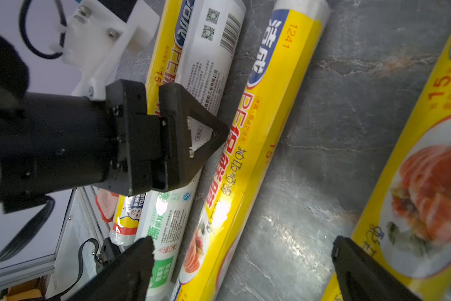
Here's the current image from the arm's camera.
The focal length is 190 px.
Query: How far is the lone roll at (x=442, y=152) displaced sideways from the gripper fingers? Answer in inches. A rough figure will do. Use a full sentence.
Result: The off-center distance of the lone roll at (x=442, y=152) from the gripper centerline is 3 inches right.
Query: State the distance between the gripper fingertips and the yellow roll at (x=260, y=123). Answer in inches. A rough figure will do. Use a full sentence.
Result: The yellow roll at (x=260, y=123) lies roughly 3 inches from the fingertips.
Query: Is moving up or moving down in the wrist cam view what aims the gripper at the lone roll at (x=442, y=152)? Use a full sentence.
Result: Pointing the TCP at the lone roll at (x=442, y=152) means moving it in the image up.
